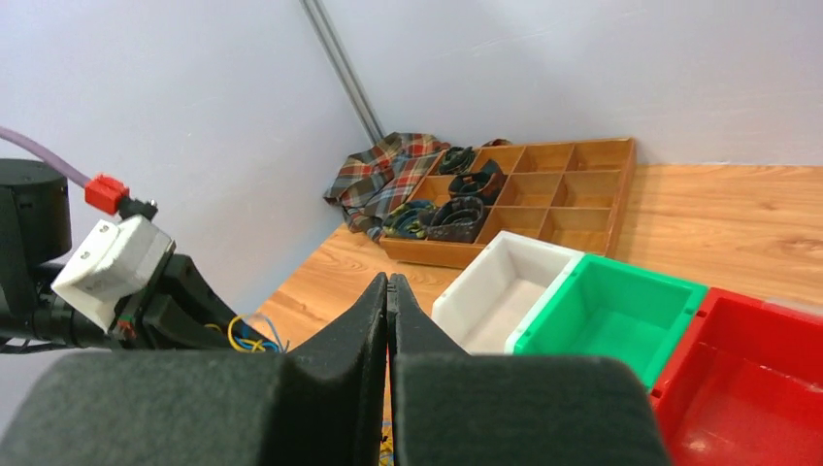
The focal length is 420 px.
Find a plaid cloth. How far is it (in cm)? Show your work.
Position in the image: (381, 174)
Endpoints: (345, 221), (412, 133)
Apparent size = √((412 − 345)² + (221 − 133)²) = 111 px
True size ≈ 24.7 cm
Distance = focal length × true size ÷ apparent size = 420 × 24.7 ÷ 111 = 93.5 cm
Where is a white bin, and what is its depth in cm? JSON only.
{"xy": [487, 308], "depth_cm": 55.9}
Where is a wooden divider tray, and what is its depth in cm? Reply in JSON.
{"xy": [558, 206], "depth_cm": 64.0}
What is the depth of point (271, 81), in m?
0.813
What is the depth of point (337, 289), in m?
0.741
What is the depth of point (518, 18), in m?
0.631
